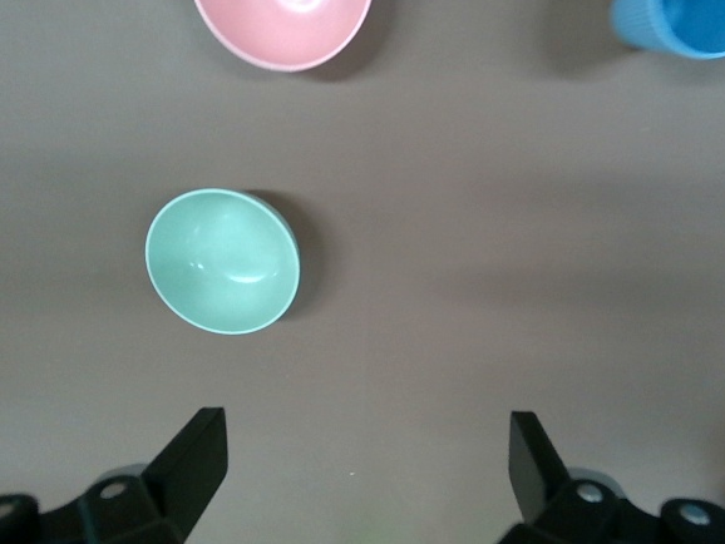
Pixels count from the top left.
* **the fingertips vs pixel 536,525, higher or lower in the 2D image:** higher
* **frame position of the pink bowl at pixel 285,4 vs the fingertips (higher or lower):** higher
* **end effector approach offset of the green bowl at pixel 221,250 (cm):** 30.7
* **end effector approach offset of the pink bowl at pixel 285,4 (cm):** 26.1
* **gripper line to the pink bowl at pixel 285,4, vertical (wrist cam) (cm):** 22.9 up
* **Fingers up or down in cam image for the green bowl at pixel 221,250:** up
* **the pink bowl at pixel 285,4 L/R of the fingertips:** left
